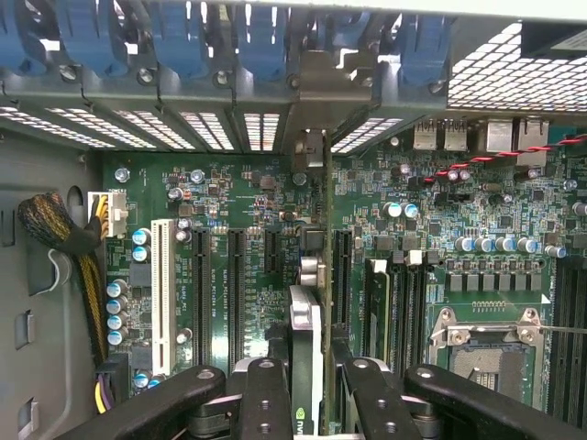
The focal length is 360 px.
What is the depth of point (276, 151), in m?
0.20
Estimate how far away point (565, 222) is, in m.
0.23
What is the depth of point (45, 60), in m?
0.09
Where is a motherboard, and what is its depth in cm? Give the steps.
Position in the image: (449, 249)
Edges: (107, 257), (556, 275)
Span in pixels = sqrt((556 - 107)^2 + (275 - 257)^2) = 449 px
Actual span: about 27.5 cm
Distance = focal length * actual span / span in pixels = 360 * 27.5 / 449 = 22.0 cm
